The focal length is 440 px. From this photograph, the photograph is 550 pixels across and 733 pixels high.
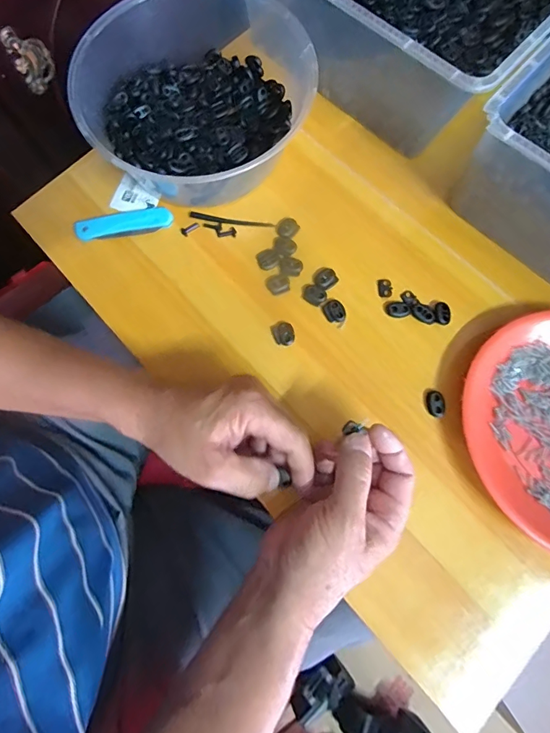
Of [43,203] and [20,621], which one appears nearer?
[20,621]

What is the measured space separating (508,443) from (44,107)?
0.62 m

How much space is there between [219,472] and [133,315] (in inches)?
7.68

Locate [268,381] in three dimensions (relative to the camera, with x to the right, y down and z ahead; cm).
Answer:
(-0.9, 0.6, 42.3)

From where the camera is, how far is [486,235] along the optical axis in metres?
0.45

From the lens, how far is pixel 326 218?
43.5cm

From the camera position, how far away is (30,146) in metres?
0.52

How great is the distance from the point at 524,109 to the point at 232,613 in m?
0.51

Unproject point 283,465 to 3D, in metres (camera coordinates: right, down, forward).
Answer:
(0.003, 0.068, 0.368)

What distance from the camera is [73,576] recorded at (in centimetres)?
35.9

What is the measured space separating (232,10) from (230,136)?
0.14 meters

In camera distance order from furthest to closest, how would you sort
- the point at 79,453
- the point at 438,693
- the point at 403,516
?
the point at 79,453
the point at 438,693
the point at 403,516

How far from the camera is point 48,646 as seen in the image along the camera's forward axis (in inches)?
12.39

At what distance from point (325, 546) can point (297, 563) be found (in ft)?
0.07

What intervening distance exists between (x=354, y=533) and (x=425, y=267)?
0.838ft

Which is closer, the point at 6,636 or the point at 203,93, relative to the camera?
the point at 6,636

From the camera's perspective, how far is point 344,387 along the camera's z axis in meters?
0.43

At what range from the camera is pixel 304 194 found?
43.6cm

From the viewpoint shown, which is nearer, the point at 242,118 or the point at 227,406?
the point at 227,406

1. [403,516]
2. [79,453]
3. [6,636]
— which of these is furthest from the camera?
[79,453]

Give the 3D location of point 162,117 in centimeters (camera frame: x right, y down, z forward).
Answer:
(-12.0, -26.5, 41.1)

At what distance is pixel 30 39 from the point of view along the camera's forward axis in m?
0.39

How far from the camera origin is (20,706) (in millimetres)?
275
